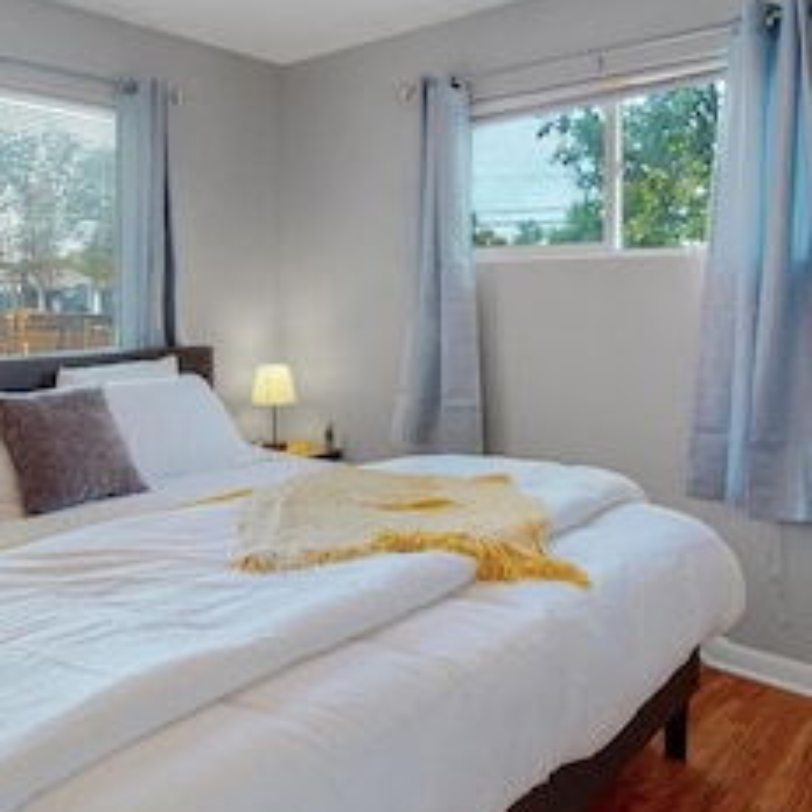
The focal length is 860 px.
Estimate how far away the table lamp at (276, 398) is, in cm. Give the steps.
Opposite edges: (274, 361), (274, 446)
Real span ≈ 39.8 cm
Span in the image = 446 - 361 = 85 px
Distance from the camera = focal length × real span / span in the image = 860 × 39.8 / 85 = 402.7 cm
